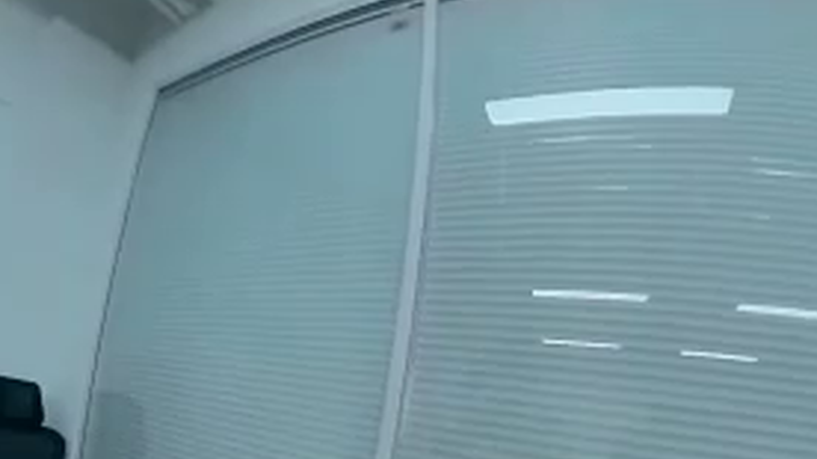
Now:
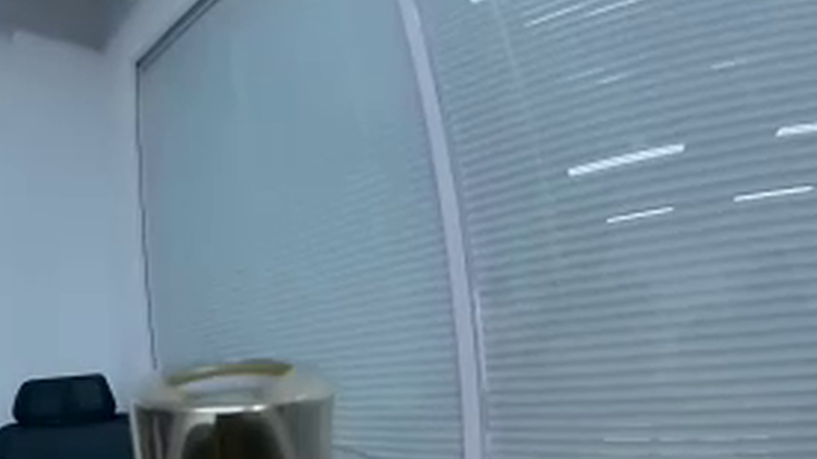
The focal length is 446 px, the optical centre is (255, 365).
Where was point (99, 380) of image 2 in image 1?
[33, 389]
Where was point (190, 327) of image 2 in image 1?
[135, 353]
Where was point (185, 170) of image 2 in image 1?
[173, 214]
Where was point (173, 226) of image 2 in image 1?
[146, 264]
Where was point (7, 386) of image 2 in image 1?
out of view
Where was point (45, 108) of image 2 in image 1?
[58, 103]
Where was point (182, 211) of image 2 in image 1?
[158, 253]
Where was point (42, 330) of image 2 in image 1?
out of view
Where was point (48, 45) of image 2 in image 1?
[81, 41]
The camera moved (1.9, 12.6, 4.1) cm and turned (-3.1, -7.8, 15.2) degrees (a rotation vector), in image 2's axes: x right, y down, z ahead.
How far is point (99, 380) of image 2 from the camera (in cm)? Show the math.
In image 1: (33, 389)
Lens distortion: too large to triangulate
Estimated depth: about 155.9 cm
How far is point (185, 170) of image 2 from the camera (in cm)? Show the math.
In image 1: (173, 214)
Lens distortion: too large to triangulate
Estimated depth: about 139.8 cm
